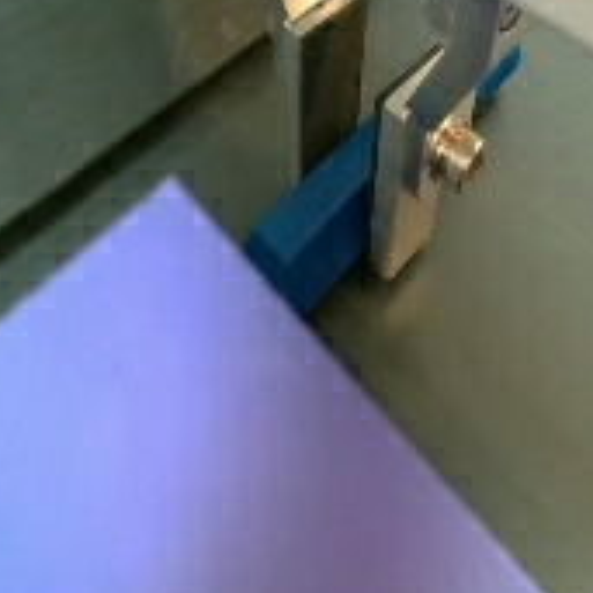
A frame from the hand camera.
Which of pixel (293, 192) and pixel (247, 147) is the camera farther from? Pixel (247, 147).
depth check: pixel (421, 535) vs pixel (209, 60), which is farther Pixel (209, 60).
From the camera's point of view, which is nearer: pixel (358, 289) or pixel (171, 393)? Pixel (171, 393).
